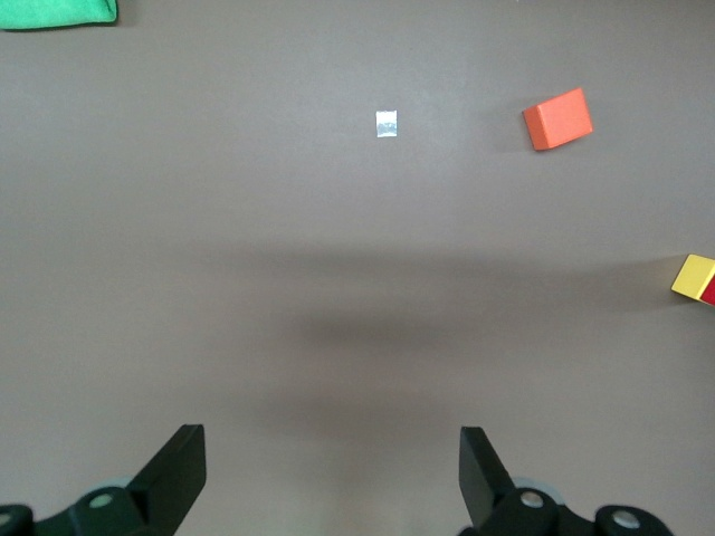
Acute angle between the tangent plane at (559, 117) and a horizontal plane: 2 degrees
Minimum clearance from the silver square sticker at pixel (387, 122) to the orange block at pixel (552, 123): 0.144 m
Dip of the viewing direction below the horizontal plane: 77 degrees
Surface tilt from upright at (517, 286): 90 degrees
